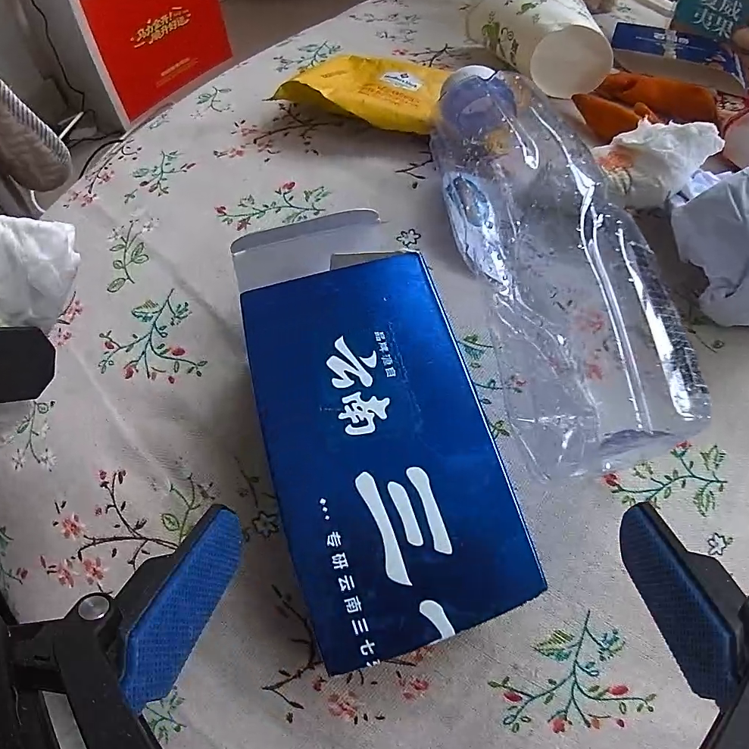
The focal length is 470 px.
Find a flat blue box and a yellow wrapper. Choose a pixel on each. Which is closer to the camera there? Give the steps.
Flat blue box: pixel (388, 447), depth ≈ 11.2 cm
Yellow wrapper: pixel (373, 92), depth ≈ 21.1 cm
Depths: 11.2 < 21.1
Answer: flat blue box
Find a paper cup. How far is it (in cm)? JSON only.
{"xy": [540, 34], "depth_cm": 19.5}
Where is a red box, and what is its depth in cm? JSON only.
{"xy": [154, 45], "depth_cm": 55.0}
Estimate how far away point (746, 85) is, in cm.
26.0
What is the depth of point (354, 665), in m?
0.091
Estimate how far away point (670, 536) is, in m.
0.089
